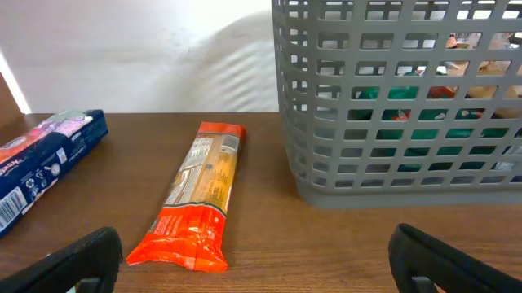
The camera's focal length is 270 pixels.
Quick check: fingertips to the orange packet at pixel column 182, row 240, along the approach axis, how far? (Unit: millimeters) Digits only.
125
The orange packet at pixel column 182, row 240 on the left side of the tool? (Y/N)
Y
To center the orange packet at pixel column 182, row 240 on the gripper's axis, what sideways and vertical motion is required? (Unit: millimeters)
78 to the left / 127 down
